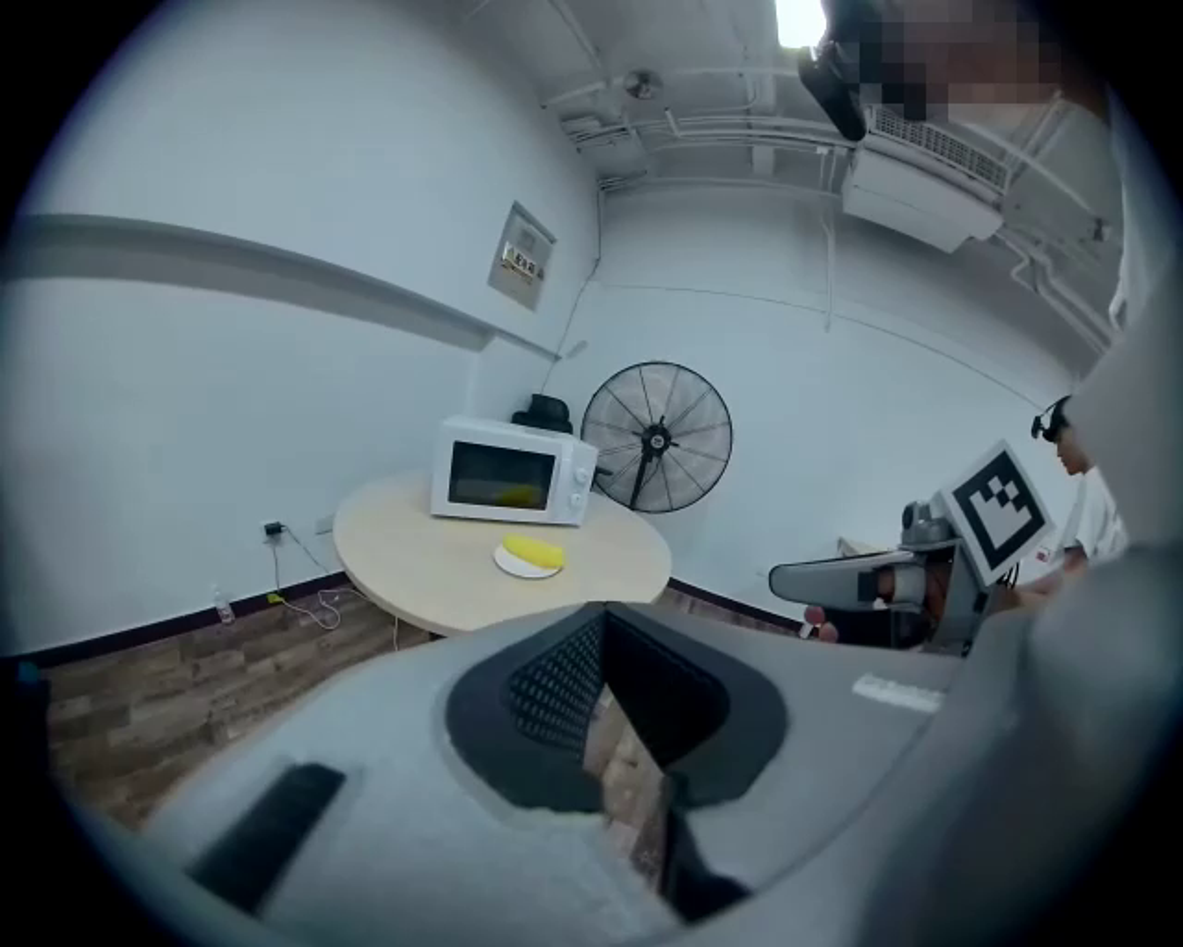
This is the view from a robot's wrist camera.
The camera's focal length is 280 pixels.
How wide is the microwave from the gripper's point of view (centimetres)?
Answer: The span of the microwave from edge to edge is 26.1 cm.
The length of the microwave is what (centimetres)?
Answer: Lengthwise, the microwave comes in at around 42.0 cm.
